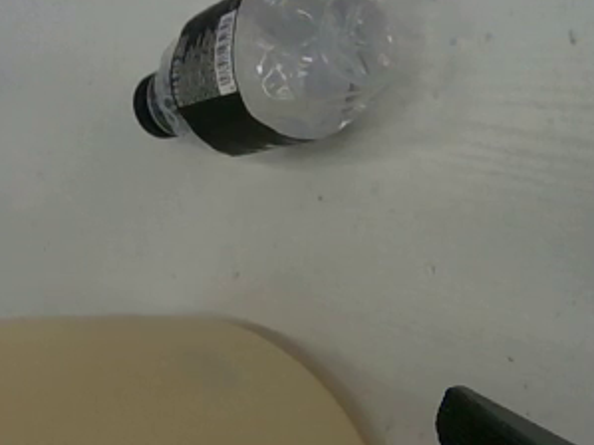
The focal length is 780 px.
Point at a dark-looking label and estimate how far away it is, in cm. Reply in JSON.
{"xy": [205, 82], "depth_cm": 29.6}
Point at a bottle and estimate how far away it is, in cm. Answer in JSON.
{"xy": [289, 58], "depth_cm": 26.9}
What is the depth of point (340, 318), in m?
0.33
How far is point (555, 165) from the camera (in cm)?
26.4
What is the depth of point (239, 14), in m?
0.28
